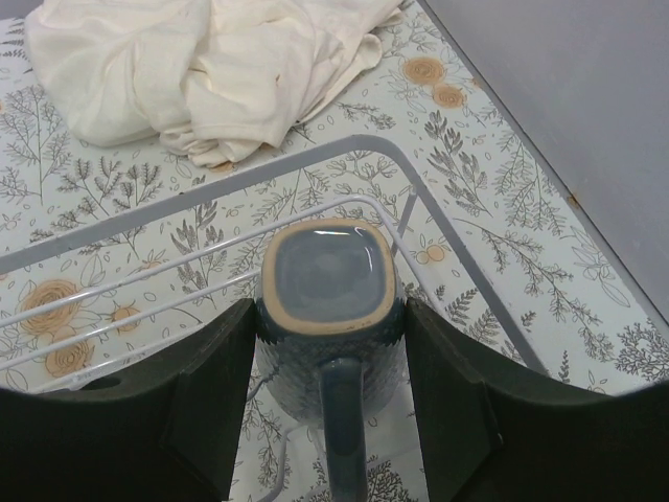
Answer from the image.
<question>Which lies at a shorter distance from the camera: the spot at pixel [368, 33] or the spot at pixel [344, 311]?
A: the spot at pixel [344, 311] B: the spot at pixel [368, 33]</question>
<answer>A</answer>
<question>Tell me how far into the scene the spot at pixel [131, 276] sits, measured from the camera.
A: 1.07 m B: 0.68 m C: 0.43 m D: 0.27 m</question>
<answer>D</answer>
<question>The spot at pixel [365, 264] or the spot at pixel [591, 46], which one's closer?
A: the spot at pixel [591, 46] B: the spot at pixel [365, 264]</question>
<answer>B</answer>
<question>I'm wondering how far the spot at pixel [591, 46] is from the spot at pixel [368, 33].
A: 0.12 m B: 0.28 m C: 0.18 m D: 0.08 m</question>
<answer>C</answer>
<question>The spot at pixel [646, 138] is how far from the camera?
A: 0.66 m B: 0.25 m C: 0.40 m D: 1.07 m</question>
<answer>B</answer>
